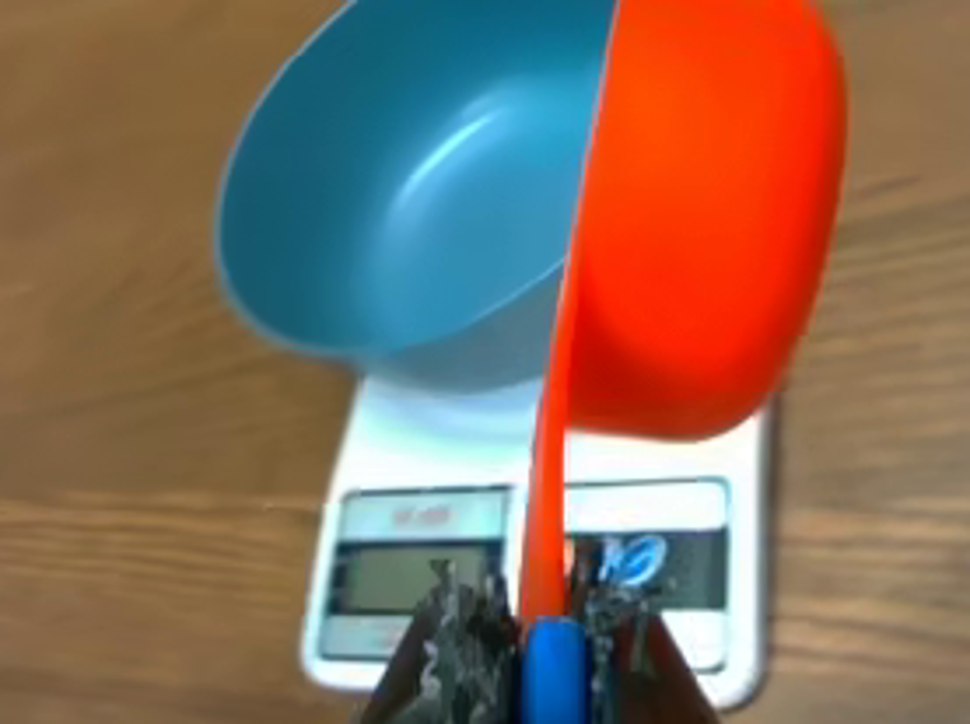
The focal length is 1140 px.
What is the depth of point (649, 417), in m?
0.124
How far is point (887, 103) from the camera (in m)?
0.418
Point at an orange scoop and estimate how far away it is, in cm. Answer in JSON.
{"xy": [719, 127], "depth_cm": 11.8}
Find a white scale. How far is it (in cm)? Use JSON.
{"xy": [432, 459], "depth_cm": 38.4}
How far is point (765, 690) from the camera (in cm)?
31.7
